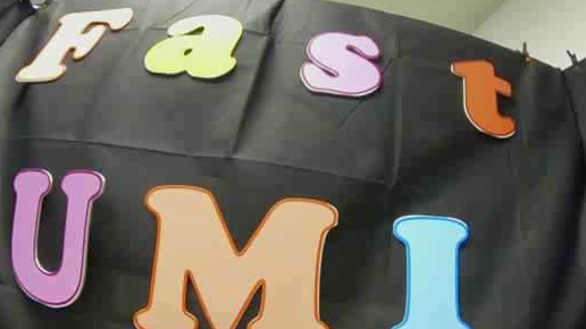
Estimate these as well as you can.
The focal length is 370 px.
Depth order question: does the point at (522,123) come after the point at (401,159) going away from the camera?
yep
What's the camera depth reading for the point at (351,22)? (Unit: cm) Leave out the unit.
80.7
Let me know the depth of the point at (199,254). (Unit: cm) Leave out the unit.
60.6
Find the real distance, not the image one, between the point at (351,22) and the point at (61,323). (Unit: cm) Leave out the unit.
97.9
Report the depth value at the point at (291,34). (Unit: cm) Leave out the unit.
77.5
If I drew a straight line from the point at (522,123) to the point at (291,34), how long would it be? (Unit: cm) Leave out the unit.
63.7
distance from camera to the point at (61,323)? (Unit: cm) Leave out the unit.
56.4
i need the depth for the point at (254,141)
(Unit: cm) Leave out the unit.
67.4
